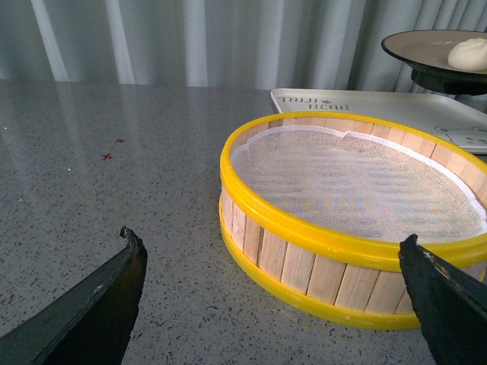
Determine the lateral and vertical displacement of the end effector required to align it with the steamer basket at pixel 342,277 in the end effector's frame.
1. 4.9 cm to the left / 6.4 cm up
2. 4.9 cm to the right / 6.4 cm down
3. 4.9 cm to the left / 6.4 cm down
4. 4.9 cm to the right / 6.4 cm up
2
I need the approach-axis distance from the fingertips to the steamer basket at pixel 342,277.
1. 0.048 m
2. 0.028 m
1
